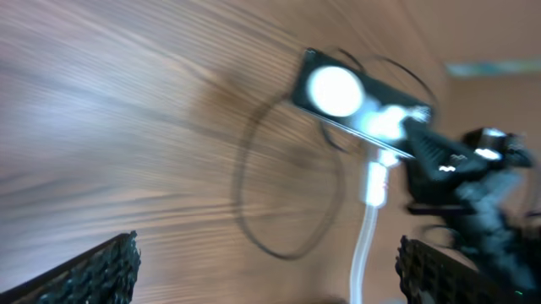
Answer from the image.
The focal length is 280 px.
<question>Swinging the camera left or right would put the phone farther from the centre of view. Which is it?</question>
<answer>left</answer>
<question>From the middle of the image, which direction, left or right, should a sideways sweep go so that it reaches the border having never met the phone?</question>
<answer>left</answer>
